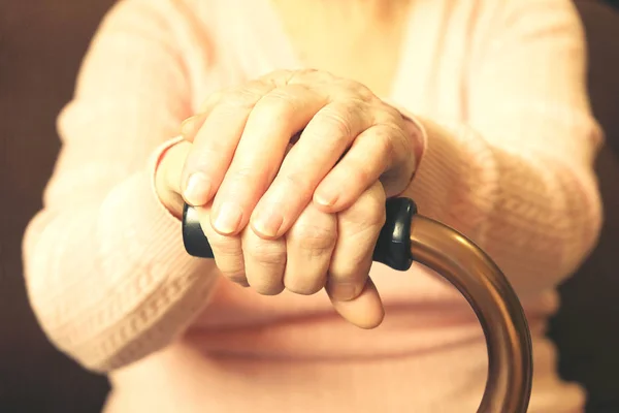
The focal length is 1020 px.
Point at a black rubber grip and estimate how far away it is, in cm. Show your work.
Pixel: (383, 250)
Endpoints: (183, 235), (410, 235)
Span in the image = 410 - 183 = 227 px
Physical span ≈ 12.0 cm
Depth = focal length * physical span / span in the image = 1020 * 12.0 / 227 = 53.9 cm
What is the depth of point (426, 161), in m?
0.672
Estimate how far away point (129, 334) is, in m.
0.762
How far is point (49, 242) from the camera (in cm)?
78.2
